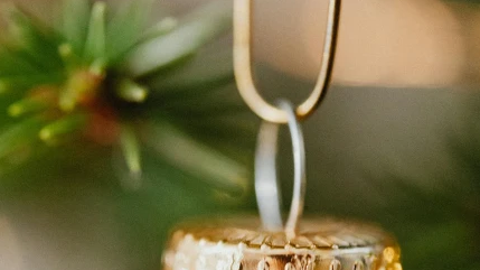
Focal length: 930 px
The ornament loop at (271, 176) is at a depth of 0.089 m.
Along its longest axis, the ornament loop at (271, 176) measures 0.012 m.
